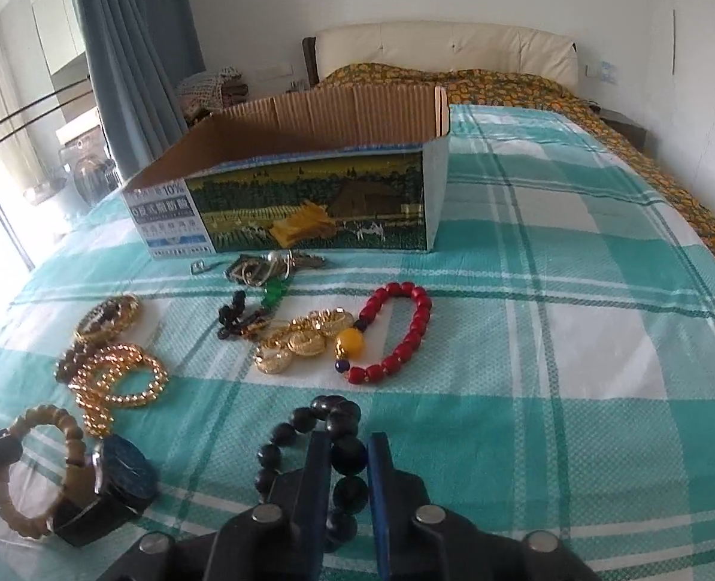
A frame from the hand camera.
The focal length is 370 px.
> What distance separates the spot at x=419, y=35 from the camera?
A. 380 centimetres B. 185 centimetres
B. 185 centimetres
> Is the spot at x=195, y=365 set back farther from the camera than the spot at x=129, y=72?
A. Yes B. No
B. No
> Straight-line distance, the spot at x=129, y=72 to the spot at x=417, y=50?
A. 162 centimetres B. 674 centimetres C. 330 centimetres D. 79 centimetres
A. 162 centimetres
> Tell me the distance from the viewpoint to the spot at x=403, y=50.
A. 105 centimetres B. 191 centimetres
B. 191 centimetres
> Is the camera more than 10 centimetres away from the spot at x=300, y=367?
A. No B. Yes
B. Yes
